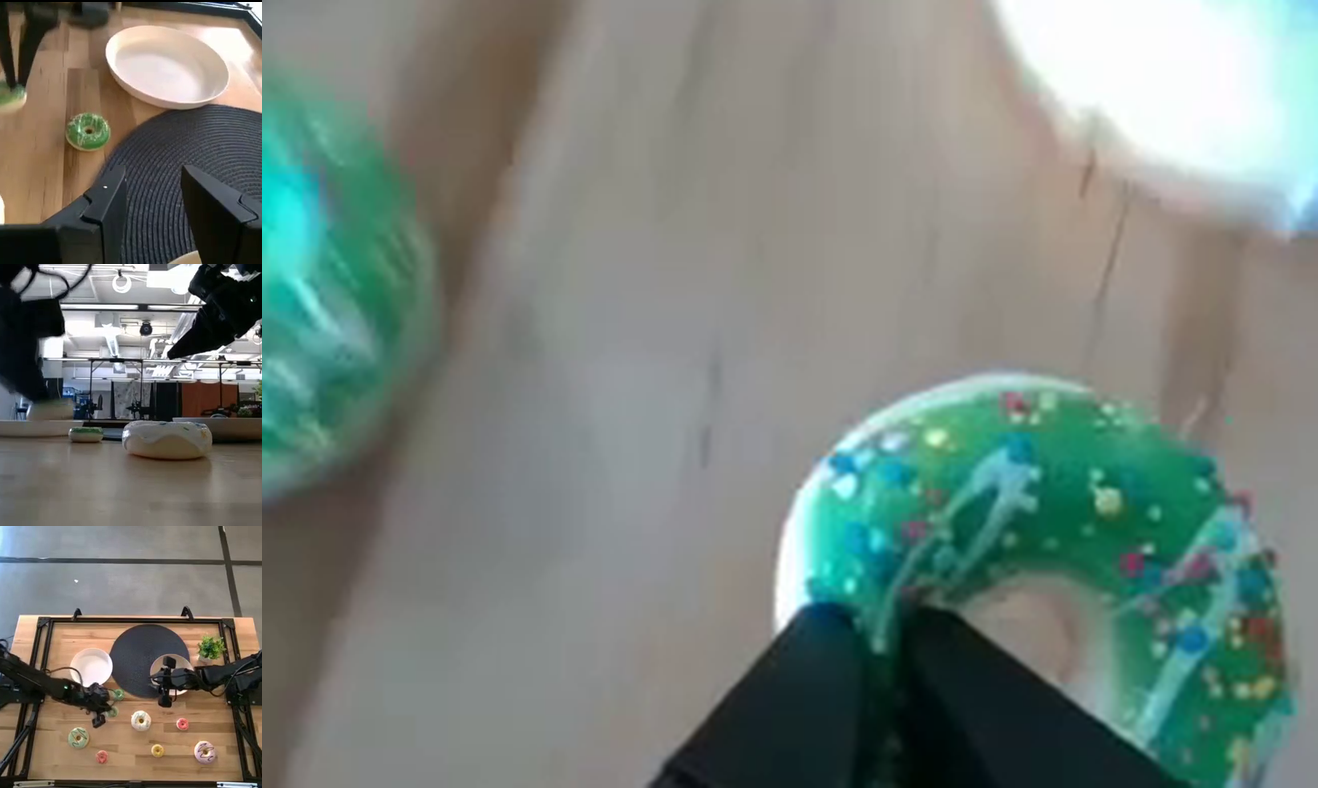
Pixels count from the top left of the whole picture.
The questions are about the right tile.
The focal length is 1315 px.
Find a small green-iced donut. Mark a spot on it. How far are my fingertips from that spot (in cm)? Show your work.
Where the fingertips would meet: pixel (903, 682), depth ≈ 11.0 cm
Small green-iced donut: pixel (1073, 571), depth ≈ 11.4 cm
Forward = object depth - fingertip depth = 11.4 - 11.0 = 0.4 cm
Right of the fingertips ≈ 1.5 cm
Down from the fingertips ≈ -0.9 cm
Distance = √(forward² + right² + down²) = √(0.4² + 1.5² + (-0.9)²) = 1.8 cm
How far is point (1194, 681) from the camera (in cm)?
11.4
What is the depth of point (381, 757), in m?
0.142
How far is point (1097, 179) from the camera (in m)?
0.188
